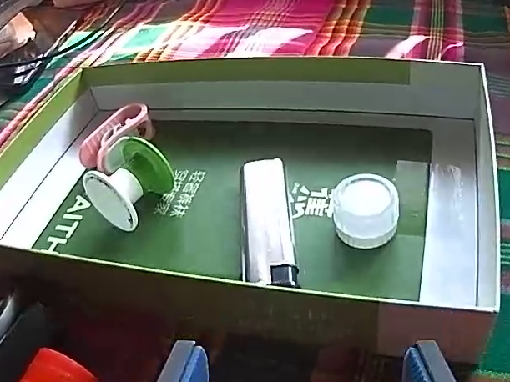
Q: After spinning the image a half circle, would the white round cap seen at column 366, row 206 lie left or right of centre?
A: left
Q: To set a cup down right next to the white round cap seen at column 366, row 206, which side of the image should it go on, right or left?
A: right
